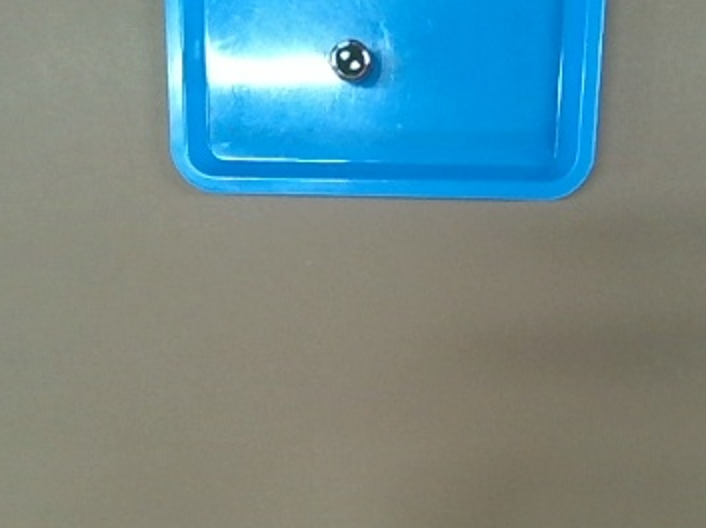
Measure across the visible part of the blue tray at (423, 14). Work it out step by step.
Actual size: about 33.3 cm
Edge pixels: (166, 11), (602, 17)
Size in the image = sqrt((602 - 166)^2 + (17 - 11)^2) = 436 px
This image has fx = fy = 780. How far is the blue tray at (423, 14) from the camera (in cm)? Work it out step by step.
Distance = focal length * actual size / size in the image = 780 * 33.3 / 436 = 59.6 cm
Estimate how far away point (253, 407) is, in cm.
68.5
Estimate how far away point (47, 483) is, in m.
0.703
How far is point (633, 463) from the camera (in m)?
0.693
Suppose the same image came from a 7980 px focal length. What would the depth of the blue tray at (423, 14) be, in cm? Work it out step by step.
Distance = focal length * actual size / size in the image = 7980 * 33.3 / 436 = 609.5 cm
